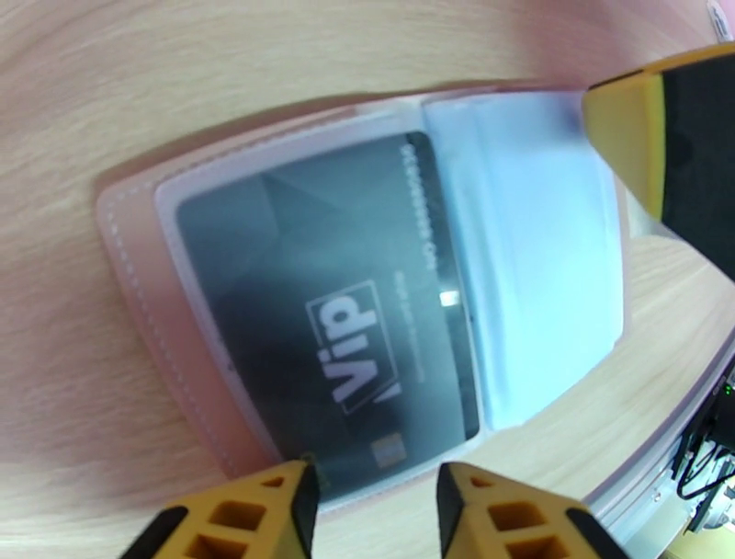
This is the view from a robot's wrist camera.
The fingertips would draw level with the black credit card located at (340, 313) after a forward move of 1.2 centimeters.
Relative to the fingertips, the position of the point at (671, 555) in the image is lower.
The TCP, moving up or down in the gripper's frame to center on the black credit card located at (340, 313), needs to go 4.2 centimeters up.
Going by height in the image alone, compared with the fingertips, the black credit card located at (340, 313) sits higher.
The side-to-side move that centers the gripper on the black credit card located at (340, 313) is 0.9 centimeters to the left.
